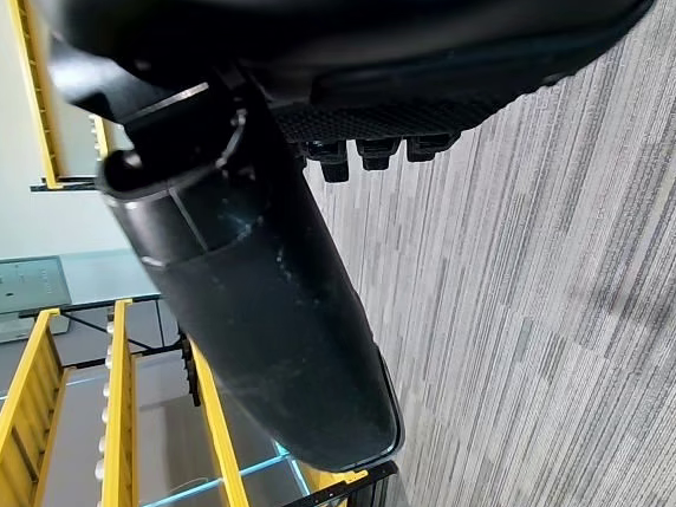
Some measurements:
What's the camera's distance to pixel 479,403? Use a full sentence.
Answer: The camera's distance to pixel 479,403 comes out to 0.888 m.
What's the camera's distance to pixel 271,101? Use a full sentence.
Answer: The camera's distance to pixel 271,101 comes out to 0.059 m.
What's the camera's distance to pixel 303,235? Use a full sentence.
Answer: The camera's distance to pixel 303,235 comes out to 0.061 m.
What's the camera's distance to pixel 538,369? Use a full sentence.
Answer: The camera's distance to pixel 538,369 comes out to 0.735 m.
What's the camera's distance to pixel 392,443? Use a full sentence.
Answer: The camera's distance to pixel 392,443 comes out to 0.082 m.
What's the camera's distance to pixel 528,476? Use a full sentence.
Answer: The camera's distance to pixel 528,476 comes out to 0.779 m.
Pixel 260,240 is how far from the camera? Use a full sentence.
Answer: From the lens, pixel 260,240 is about 0.056 m away.
